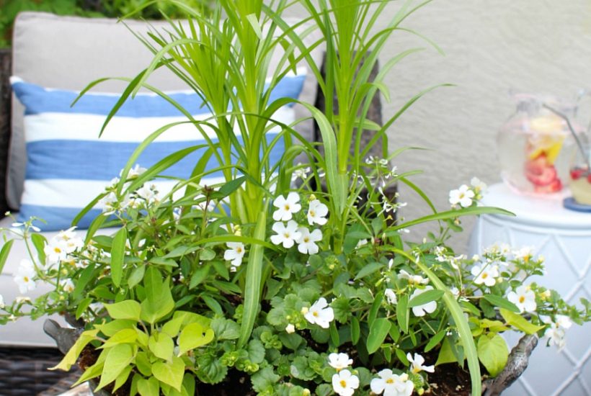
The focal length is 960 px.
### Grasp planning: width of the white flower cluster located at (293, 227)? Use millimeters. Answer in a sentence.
I'd say 60 mm.

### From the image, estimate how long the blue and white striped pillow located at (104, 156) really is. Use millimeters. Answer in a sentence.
I'd guess 494 mm.

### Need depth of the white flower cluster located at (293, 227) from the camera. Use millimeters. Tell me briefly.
Roughly 913 mm.

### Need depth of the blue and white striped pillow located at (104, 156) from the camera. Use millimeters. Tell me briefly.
1675 mm.

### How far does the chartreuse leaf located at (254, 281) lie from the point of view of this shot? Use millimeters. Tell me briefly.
883 mm or so.

